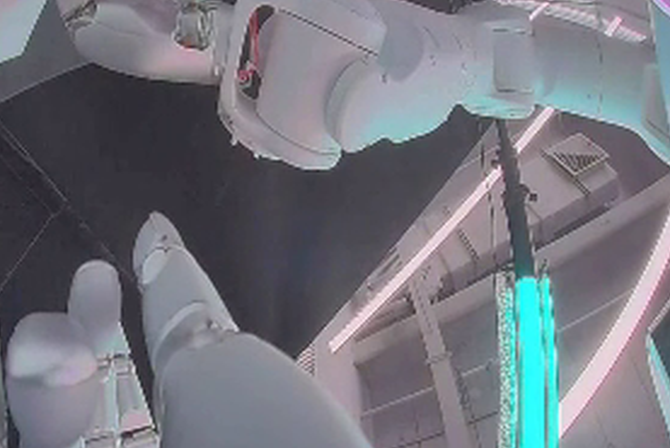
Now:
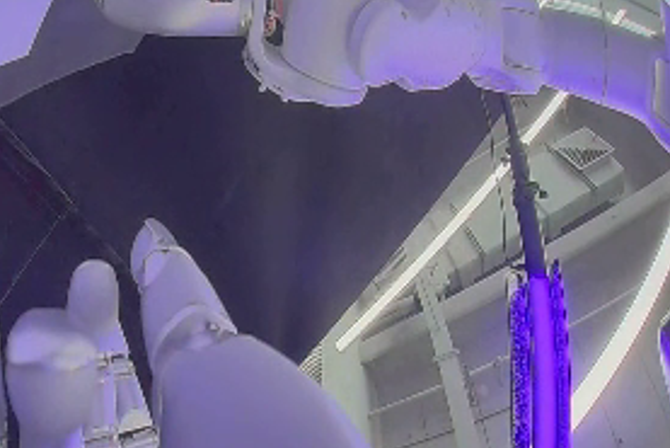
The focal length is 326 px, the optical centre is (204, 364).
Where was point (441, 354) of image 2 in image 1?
[433, 357]
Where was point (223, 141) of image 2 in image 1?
[217, 141]
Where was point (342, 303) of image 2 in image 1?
[334, 304]
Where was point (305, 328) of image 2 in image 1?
[298, 328]
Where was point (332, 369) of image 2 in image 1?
[325, 370]
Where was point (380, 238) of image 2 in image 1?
[373, 240]
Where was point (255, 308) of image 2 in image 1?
[247, 308]
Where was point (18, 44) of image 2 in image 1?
[12, 44]
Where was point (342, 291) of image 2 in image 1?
[334, 292]
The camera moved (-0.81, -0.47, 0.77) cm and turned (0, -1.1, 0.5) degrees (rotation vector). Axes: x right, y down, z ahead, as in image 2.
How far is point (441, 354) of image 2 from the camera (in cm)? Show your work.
Match in image 1: (433, 357)
Lens distortion: too large to triangulate
Depth: about 209.7 cm
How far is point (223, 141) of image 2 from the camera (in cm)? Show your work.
Match in image 1: (217, 141)
Lens distortion: too large to triangulate
Depth: about 93.5 cm
